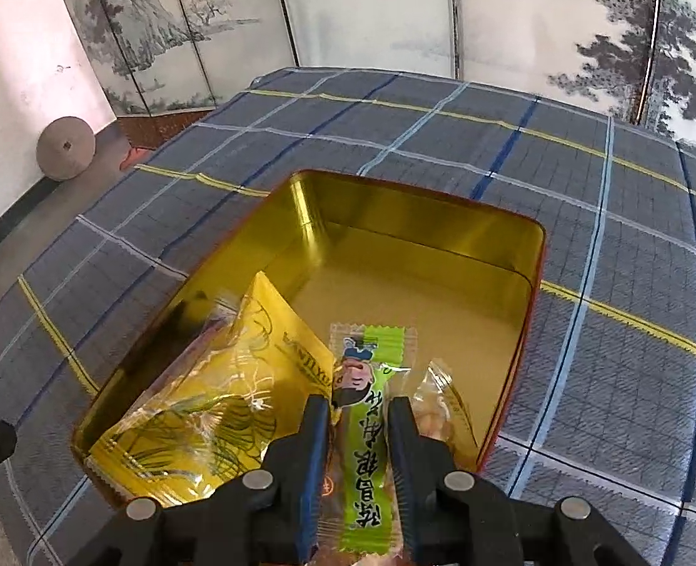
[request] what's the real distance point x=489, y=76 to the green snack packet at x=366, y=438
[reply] around 1.032 meters
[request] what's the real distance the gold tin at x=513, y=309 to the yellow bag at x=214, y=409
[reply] around 0.183 meters
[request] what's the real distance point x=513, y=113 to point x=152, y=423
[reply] around 0.470 meters
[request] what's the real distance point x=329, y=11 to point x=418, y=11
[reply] around 0.261 meters
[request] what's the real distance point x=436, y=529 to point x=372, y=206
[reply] around 0.223 meters
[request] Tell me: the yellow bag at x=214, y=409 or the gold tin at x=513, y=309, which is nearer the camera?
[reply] the yellow bag
